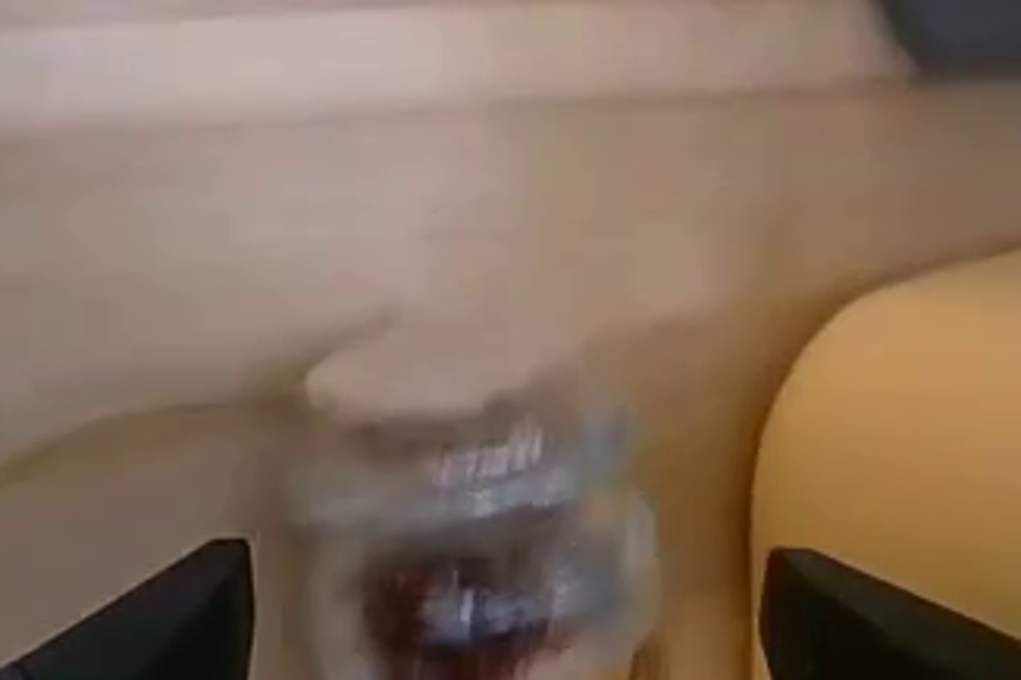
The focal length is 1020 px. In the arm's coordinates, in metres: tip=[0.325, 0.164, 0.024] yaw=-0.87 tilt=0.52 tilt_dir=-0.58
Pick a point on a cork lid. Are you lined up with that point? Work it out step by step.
Cork lid: pixel (427, 371)
Going straight down, the gripper lands at: (485, 595)
Offset right in the image ≈ -0.001 m
Offset up in the image ≈ 0.023 m
Image right, in the arm's axes = (cos(yaw), sin(yaw)) = (cos(-0.87), sin(-0.87)) = (0.645, -0.764)
Image up, in the arm's axes = (-sin(yaw), cos(yaw)) = (0.764, 0.645)
Move = offset right × image right + offset up × image up = -0.001 × (0.645, -0.764) + 0.023 × (0.764, 0.645) = (0.017, 0.016) m
New position = tip + move = (0.325, 0.164) + (0.017, 0.016) = (0.342, 0.180) m
Distance to move = √(0.017² + 0.016²) = 0.023 m
Lined up (within 0.02 m)? 0.023 ≥ 0.02, so no
